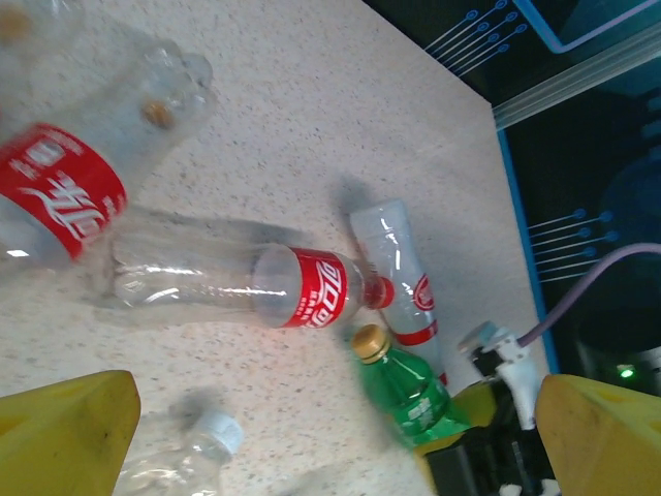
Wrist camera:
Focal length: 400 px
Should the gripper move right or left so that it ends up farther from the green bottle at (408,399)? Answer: left
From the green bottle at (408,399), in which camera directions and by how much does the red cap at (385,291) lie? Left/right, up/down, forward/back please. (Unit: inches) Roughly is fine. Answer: left: 1, up: 4, forward: 1
